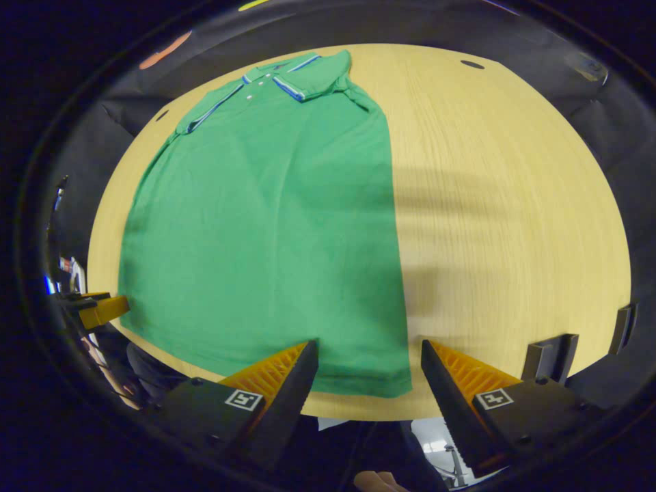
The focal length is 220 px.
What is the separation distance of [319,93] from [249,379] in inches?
12.24

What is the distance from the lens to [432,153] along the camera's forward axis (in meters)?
0.16

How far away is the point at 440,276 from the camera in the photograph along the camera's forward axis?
132mm

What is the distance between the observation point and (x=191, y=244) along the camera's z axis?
182mm

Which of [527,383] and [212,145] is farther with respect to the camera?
[212,145]

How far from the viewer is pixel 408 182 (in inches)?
6.13

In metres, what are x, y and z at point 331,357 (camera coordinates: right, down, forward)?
(-0.001, 0.086, 0.133)

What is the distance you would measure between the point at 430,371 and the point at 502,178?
0.19 m

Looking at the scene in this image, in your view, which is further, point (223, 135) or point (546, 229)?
point (223, 135)

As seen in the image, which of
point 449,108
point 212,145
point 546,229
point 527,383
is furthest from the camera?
point 212,145

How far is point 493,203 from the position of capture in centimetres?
13.6

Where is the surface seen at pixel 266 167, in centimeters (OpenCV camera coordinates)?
(-5.9, -8.0, 18.5)

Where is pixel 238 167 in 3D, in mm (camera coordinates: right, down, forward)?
(-93, -87, 194)

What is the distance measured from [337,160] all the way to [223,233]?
118 millimetres

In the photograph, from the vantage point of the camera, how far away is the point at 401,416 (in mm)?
111

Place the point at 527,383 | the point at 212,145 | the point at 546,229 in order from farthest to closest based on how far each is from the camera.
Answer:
the point at 212,145 > the point at 546,229 > the point at 527,383

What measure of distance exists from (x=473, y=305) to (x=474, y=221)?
0.233 feet

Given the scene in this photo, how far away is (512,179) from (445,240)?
105 mm

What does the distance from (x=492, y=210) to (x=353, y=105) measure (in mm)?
187

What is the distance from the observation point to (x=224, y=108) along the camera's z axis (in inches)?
10.05

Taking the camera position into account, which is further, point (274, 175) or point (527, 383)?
point (274, 175)

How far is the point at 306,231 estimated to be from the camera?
0.521ft

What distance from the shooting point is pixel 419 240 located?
0.14 meters
